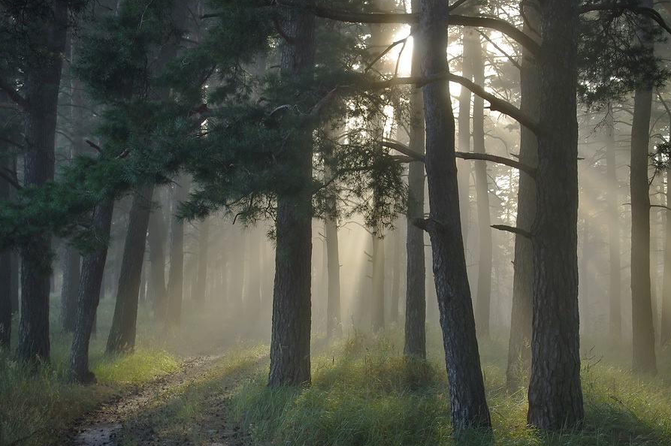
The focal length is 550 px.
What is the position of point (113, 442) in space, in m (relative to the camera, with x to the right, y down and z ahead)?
(-3.13, 3.11, 7.65)

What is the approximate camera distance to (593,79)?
913 cm

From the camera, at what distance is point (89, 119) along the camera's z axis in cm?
2430

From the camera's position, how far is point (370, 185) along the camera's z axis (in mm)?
7608

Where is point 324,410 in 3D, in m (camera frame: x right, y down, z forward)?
(-0.15, 2.54, 7.29)

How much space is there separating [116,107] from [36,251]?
8.06 ft

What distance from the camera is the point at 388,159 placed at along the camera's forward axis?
7623 mm

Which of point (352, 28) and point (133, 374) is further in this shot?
point (352, 28)

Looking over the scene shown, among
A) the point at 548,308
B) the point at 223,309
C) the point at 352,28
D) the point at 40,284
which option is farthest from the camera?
the point at 223,309

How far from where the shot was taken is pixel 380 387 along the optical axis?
8921 mm

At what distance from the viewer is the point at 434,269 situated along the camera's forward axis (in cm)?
681

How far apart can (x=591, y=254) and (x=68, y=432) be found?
35.5 meters

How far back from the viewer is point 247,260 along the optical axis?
50.2 meters

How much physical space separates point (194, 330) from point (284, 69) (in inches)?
637

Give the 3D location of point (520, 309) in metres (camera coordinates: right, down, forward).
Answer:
(3.61, 1.70, 10.50)

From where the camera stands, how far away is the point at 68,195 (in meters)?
7.34

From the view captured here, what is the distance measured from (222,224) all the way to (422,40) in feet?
100

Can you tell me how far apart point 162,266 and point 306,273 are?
15.1 metres

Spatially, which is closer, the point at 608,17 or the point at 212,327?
the point at 608,17

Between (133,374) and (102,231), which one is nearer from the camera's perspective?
(102,231)

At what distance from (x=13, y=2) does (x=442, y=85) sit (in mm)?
5981

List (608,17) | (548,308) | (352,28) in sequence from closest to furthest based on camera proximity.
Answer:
(548,308) < (608,17) < (352,28)

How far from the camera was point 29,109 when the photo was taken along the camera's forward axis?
12.0m
